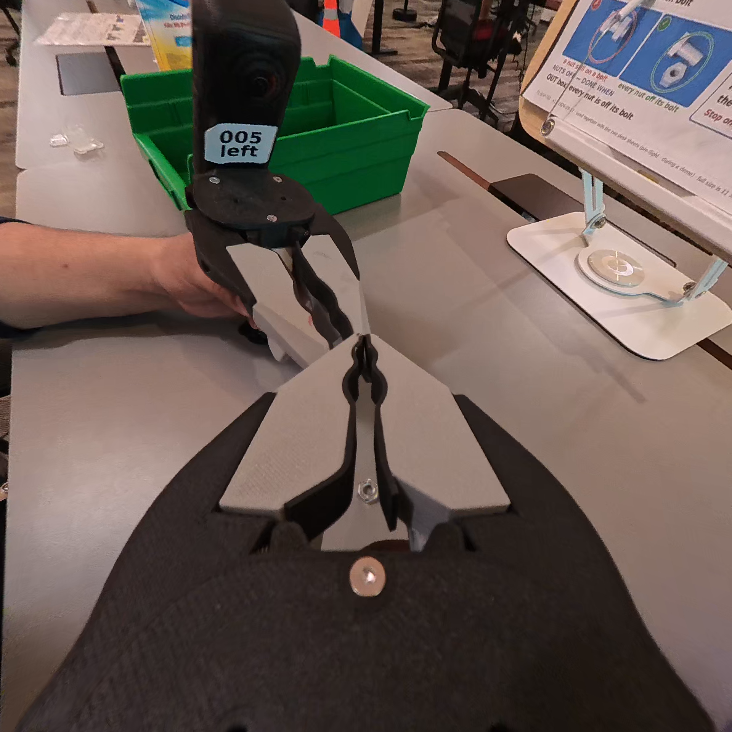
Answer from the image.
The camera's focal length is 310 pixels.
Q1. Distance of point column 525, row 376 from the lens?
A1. 11.1 inches

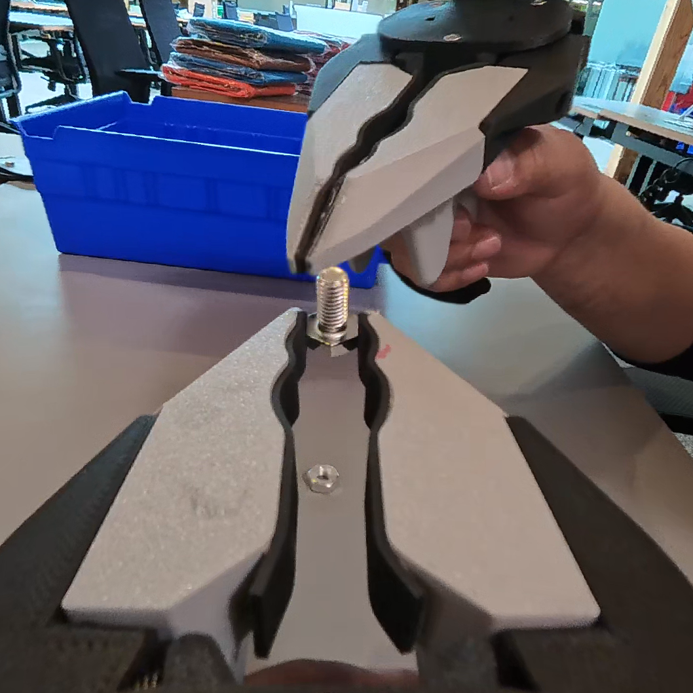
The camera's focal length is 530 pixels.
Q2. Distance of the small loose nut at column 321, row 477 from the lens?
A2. 9.9 inches

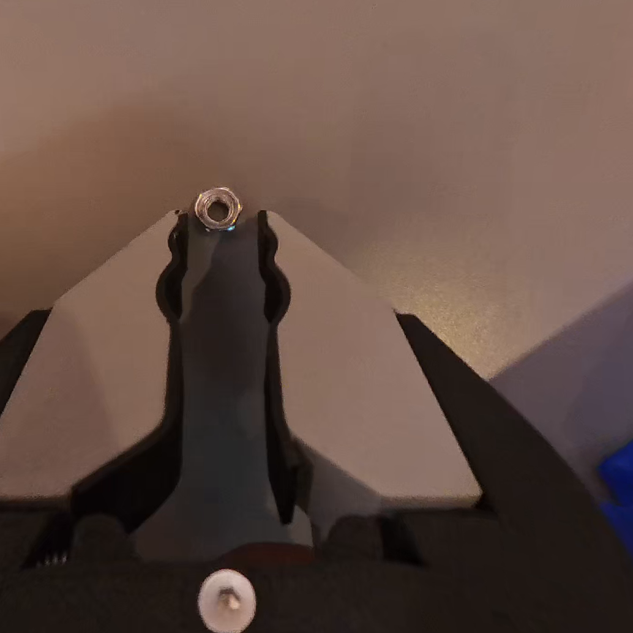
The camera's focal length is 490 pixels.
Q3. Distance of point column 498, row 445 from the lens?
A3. 3.1 inches

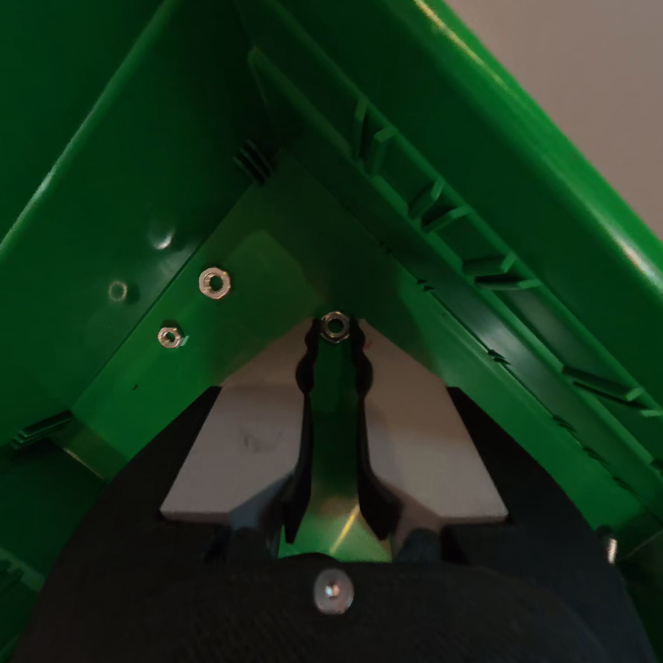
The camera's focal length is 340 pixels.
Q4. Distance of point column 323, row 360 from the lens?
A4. 6.4 inches

